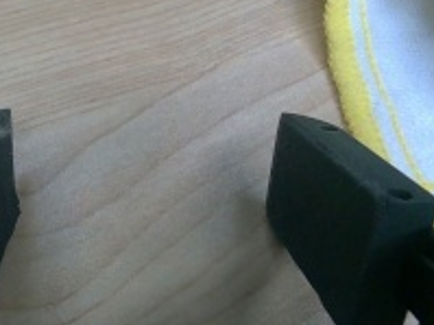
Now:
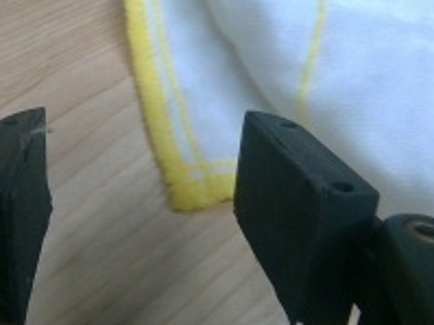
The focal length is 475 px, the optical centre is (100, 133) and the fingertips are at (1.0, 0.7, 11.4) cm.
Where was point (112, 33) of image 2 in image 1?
[298, 19]
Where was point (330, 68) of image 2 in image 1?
out of view
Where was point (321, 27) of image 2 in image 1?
out of view
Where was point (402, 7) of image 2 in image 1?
out of view
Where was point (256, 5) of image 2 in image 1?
out of view
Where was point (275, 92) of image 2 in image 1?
out of view
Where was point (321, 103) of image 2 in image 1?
out of view
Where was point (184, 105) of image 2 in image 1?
[394, 111]
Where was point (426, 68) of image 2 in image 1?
out of view
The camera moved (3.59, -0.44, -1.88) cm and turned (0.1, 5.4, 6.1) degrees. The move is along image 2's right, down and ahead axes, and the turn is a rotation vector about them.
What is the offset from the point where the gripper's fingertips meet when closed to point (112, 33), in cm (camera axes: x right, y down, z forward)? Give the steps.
Same point in image 1: (298, 19)
Lens distortion: small
Corrected for the turn = (298, 19) rotated by (-0.1, -5.4, -6.1) degrees = (235, 6)
Disparity in x = 235 - 112 = 123 px
Pixels from centre = 235 - 100 = 135 px
Depth = (focal length · move right - pixels from centre · move ahead) / disparity = (475 · 3.59 - 135 · (-1.88)) / 123 = (1705.25 - (-253.8)) / 123 = 1959.05 / 123 = 15.9 cm
Right of the camera = (x - centre x) · depth / focal length = (112 - 100) · 15.9 / 475 = 0.4 cm
Down from the camera = (y - centre y) · depth / focal length = (33 - 133) · 15.9 / 475 = -3.3 cm
From the fingertips = (right, down, depth) - fingertips = (0.4, -3.3, 15.9) - (1.0, 0.7, 11.4) = (-0.6, -4.0, 4.5) cm
Between the fingers? no
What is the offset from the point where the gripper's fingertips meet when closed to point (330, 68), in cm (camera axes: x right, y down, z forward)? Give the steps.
Same point in image 1: out of view, so can't triangulate
Estimated depth ≈ 12.3 cm
Right of the camera = (x - centre x) · depth / focal length = (330 - 100) · 12.3 / 475 = 6.0 cm
Down from the camera = (y - centre y) · depth / focal length = (68 - 133) · 12.3 / 475 = -1.7 cm
From the fingertips = (right, down, depth) - fingertips = (6.0, -1.7, 12.3) - (1.0, 0.7, 11.4) = (5.0, -2.4, 0.9) cm
Between the fingers? no
